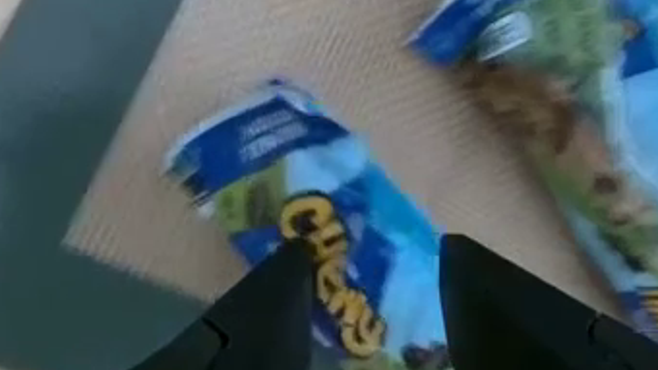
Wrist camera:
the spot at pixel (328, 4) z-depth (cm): 13.7
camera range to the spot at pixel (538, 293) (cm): 8.3
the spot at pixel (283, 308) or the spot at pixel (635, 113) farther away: spot at pixel (635, 113)
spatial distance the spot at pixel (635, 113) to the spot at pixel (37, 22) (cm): 13.1
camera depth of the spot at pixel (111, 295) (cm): 12.3
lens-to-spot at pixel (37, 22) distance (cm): 11.4
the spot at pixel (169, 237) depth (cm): 12.8
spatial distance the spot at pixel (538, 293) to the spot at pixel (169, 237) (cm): 7.5
